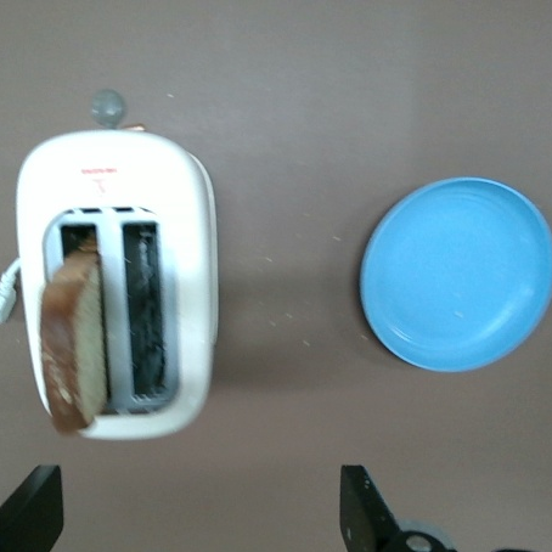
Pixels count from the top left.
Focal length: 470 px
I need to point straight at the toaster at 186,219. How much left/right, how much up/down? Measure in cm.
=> 2.1 to the left, 10.1 up
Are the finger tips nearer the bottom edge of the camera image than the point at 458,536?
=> no
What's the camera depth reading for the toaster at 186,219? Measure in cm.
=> 32.0
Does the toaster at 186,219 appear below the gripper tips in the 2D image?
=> no
